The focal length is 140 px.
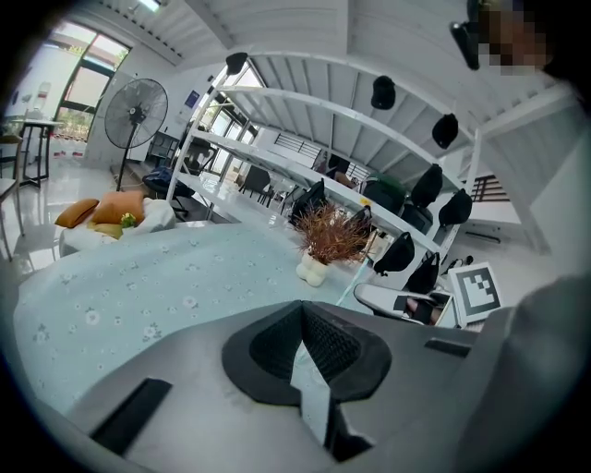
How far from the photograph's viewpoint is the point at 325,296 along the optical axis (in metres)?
0.39

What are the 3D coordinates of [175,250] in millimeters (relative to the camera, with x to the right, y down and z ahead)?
(-264, 35, 246)

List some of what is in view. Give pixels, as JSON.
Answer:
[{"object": "straw", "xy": [350, 287]}]

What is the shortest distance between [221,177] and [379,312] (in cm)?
175.2

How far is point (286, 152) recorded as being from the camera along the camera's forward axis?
5.45 metres

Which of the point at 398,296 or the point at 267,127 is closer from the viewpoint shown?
the point at 398,296

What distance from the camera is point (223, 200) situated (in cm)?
86.4

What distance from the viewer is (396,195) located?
0.73 metres

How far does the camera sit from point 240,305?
0.743 feet

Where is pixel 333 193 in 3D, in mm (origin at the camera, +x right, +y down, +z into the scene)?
(204, -232, 749)

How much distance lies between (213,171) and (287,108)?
5.13 m

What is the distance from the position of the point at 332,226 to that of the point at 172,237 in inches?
16.04

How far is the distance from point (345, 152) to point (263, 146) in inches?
226.29

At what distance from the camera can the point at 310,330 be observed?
93 mm

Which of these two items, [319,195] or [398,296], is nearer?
[398,296]

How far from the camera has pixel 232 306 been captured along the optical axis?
8.46 inches

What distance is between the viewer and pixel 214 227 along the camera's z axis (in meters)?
0.43
